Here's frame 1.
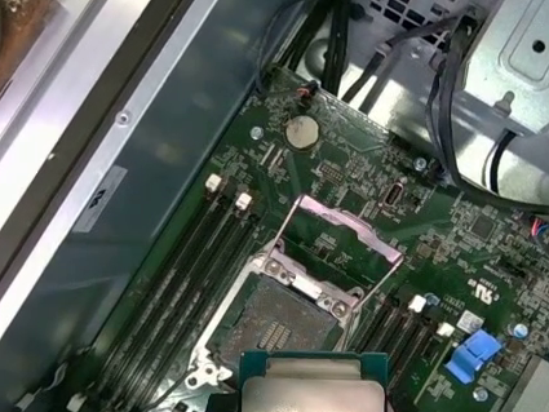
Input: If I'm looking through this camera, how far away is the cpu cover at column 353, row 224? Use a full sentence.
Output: The camera is separated from the cpu cover at column 353, row 224 by 30.7 cm.
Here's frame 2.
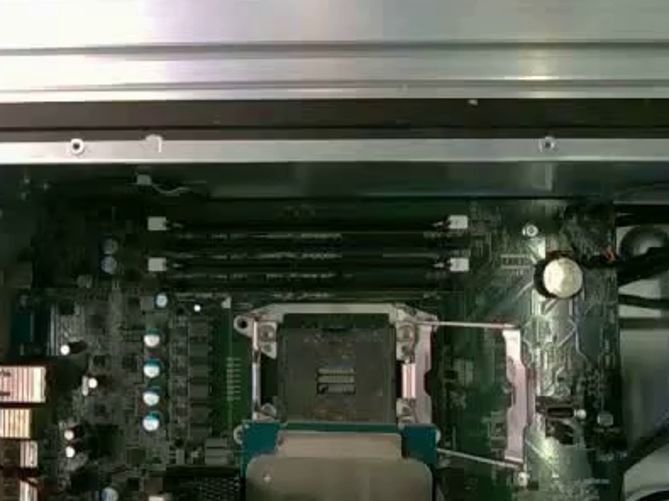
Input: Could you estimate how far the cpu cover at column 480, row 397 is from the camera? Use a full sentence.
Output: From where the picture was taken, the cpu cover at column 480, row 397 is about 34.2 cm away.
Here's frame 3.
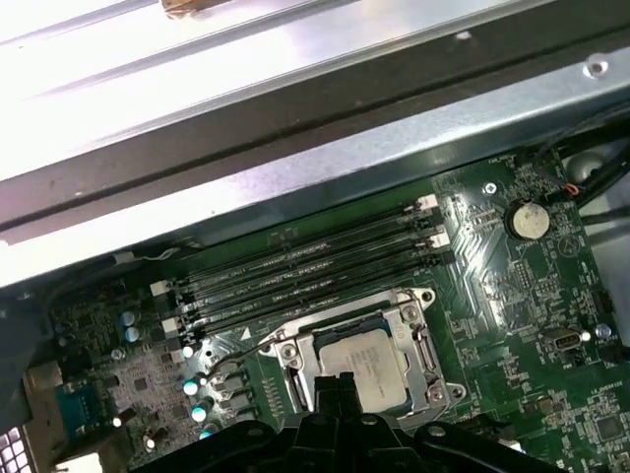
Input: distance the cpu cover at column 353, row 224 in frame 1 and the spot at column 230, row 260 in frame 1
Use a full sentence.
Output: A string stretched from the cpu cover at column 353, row 224 in frame 1 to the spot at column 230, row 260 in frame 1 would measure 7.6 cm.
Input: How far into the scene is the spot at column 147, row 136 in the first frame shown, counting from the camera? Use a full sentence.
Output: From where the picture was taken, the spot at column 147, row 136 in the first frame shown is about 19.3 cm away.
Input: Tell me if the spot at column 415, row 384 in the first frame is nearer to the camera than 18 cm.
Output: Nope
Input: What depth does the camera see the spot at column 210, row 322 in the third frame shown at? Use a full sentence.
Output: The range from the camera to the spot at column 210, row 322 in the third frame shown is 21.8 cm.
